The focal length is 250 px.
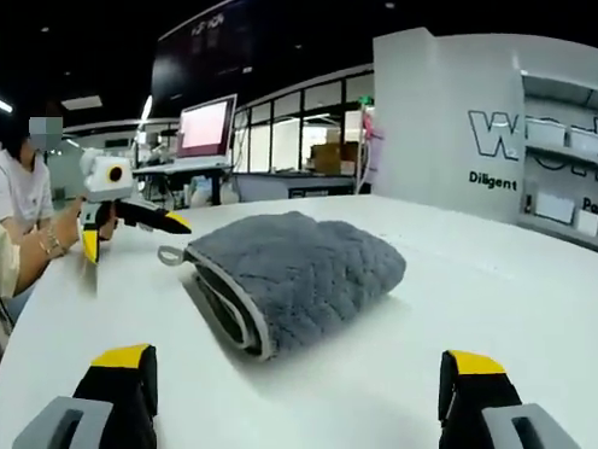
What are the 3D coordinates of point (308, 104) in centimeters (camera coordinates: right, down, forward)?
(17.1, -216.6, 424.9)

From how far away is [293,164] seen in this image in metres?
4.74

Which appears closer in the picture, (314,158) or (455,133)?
(455,133)

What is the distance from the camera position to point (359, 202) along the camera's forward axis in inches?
37.20

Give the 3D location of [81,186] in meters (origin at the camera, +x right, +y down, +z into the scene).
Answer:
(-0.321, -0.061, 0.273)

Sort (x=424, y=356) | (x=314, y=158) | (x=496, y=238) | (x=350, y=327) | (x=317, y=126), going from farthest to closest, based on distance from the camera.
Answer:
(x=317, y=126), (x=314, y=158), (x=496, y=238), (x=350, y=327), (x=424, y=356)

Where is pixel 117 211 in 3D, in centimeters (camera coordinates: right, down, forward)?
(-28.7, -2.4, 33.1)

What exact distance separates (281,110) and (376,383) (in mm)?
5279

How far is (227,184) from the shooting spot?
9.726 feet

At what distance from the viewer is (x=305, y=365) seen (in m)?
0.16

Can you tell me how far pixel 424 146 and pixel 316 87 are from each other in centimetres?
251.0

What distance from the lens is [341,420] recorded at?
0.11m

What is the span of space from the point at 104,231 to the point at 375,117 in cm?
284.5

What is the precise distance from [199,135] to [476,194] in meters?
2.42

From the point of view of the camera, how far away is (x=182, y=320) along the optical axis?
197 mm

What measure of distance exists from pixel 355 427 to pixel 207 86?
957mm

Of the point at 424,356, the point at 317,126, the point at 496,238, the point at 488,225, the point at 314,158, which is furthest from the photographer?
the point at 317,126

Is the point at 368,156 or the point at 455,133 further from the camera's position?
the point at 368,156

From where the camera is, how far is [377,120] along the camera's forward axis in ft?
8.50

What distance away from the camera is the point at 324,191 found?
2.59 metres

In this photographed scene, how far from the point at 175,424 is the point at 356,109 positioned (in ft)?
13.14

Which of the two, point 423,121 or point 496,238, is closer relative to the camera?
point 496,238

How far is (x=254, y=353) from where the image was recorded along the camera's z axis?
0.507 feet
